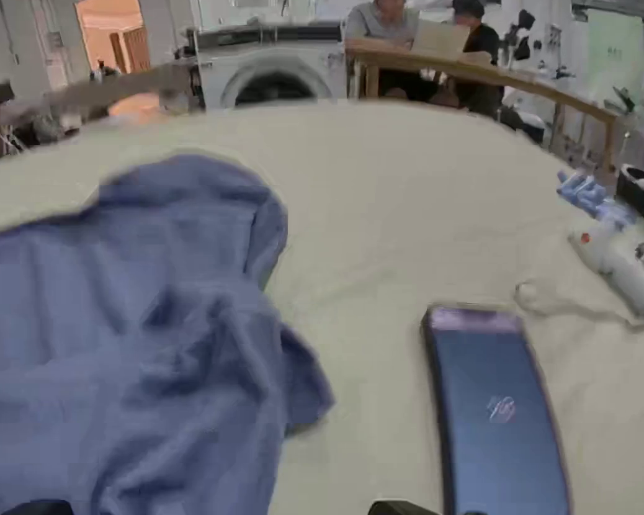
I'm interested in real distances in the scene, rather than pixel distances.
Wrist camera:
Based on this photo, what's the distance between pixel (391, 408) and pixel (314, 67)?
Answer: Around 147cm
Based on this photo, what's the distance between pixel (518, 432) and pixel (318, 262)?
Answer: Around 18cm
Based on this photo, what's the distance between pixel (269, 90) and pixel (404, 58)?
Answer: Around 58cm
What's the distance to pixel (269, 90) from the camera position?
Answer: Around 142cm
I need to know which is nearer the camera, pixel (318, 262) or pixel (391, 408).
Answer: Pixel (391, 408)
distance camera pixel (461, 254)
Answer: Around 31cm
